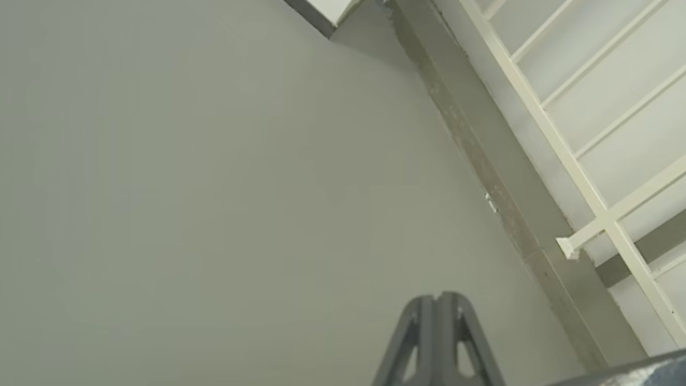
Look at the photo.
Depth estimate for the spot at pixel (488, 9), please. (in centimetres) 129.8 centimetres
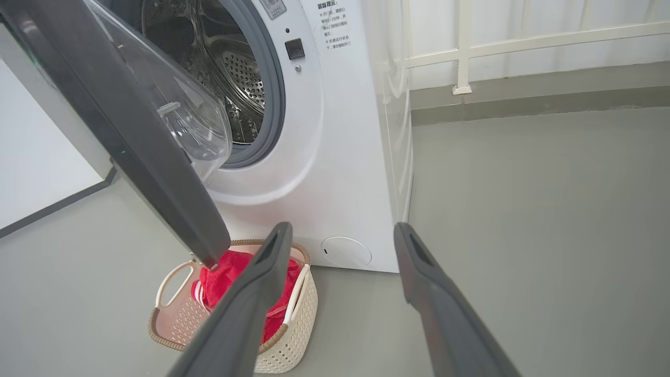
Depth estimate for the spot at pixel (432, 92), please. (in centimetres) 100.5 centimetres
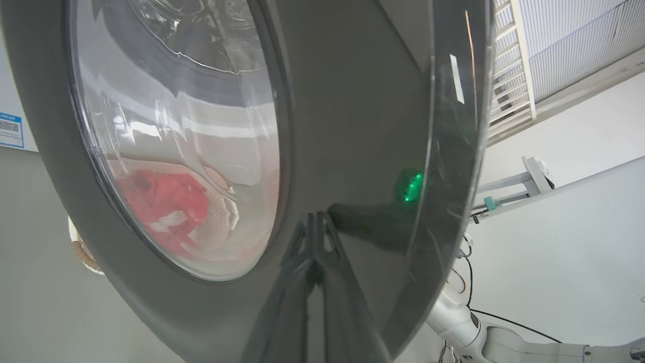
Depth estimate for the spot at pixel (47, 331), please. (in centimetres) 37.0 centimetres
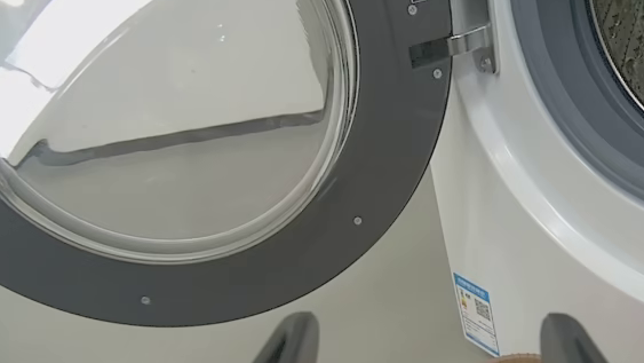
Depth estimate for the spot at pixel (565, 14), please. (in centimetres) 43.2 centimetres
